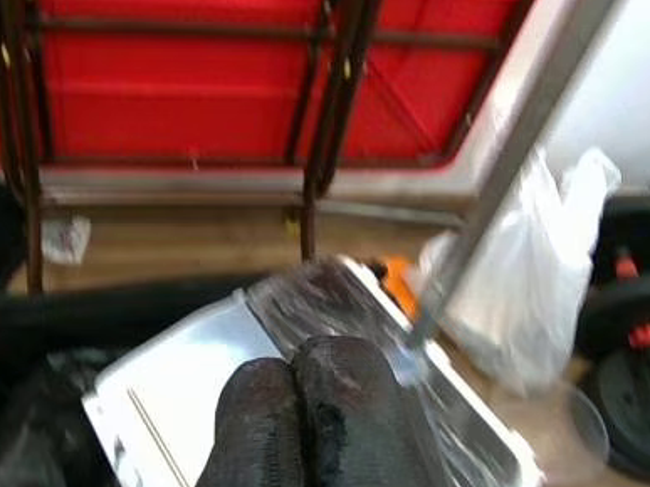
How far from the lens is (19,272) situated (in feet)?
3.280

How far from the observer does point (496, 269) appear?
1053 mm

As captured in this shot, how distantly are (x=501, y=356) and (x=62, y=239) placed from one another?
70.2 centimetres

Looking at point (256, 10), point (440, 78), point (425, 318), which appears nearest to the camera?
point (425, 318)

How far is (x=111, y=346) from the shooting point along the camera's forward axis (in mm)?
752

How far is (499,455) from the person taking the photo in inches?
21.46

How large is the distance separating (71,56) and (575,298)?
765 mm

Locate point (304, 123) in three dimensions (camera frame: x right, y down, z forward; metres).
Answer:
(-0.029, -0.164, 0.950)

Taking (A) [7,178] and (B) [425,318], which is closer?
(B) [425,318]

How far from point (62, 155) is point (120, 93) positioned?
0.129 metres

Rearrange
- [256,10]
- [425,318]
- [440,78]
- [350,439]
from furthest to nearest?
[440,78] > [256,10] > [425,318] > [350,439]

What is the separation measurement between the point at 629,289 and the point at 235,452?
3.489ft

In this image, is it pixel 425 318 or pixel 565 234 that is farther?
pixel 565 234

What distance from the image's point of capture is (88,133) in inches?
34.94

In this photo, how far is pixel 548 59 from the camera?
15.03 inches

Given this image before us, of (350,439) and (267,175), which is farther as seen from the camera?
(267,175)

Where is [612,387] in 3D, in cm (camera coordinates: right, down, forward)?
(42.5, 21.5, 105.5)

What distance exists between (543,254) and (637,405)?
0.265 meters

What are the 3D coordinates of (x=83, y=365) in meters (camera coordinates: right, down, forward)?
(-0.265, 0.134, 0.727)

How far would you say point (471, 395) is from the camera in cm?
57.9

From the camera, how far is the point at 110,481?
707 millimetres

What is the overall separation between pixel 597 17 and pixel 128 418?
52.4 centimetres

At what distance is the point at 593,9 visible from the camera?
35.2cm
